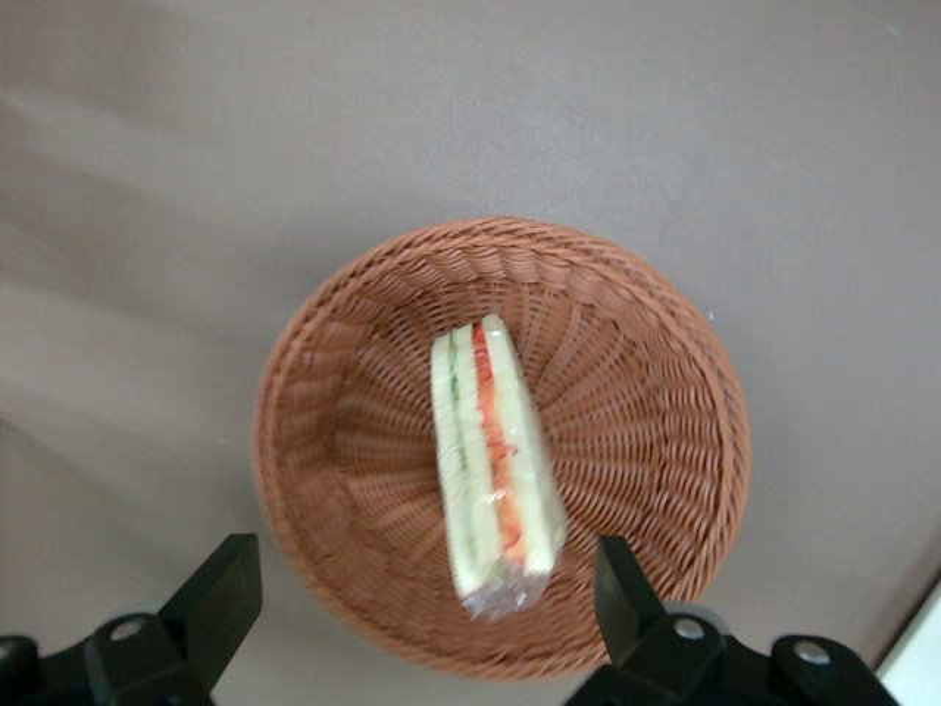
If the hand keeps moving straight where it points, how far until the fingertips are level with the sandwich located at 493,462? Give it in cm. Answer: About 12.4 cm
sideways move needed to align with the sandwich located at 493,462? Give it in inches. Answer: Right 0.9 in
